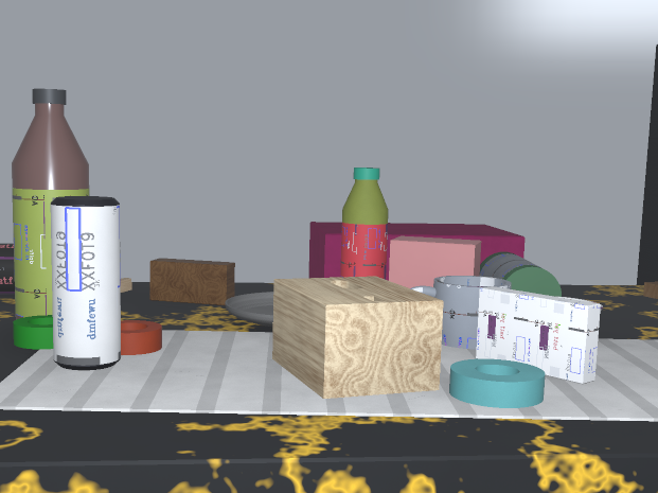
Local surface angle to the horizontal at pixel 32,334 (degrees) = 90
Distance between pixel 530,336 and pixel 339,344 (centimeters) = 18
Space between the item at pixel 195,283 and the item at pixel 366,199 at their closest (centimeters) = 12
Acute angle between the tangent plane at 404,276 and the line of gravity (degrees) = 0
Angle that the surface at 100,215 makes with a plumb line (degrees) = 0
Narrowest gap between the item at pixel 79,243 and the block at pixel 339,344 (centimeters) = 13
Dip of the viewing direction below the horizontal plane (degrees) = 7
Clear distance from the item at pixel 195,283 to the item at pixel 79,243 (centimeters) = 27
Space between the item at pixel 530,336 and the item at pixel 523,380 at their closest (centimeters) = 5
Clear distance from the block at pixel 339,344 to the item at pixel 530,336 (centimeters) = 8
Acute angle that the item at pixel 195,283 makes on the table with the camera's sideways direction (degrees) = 13
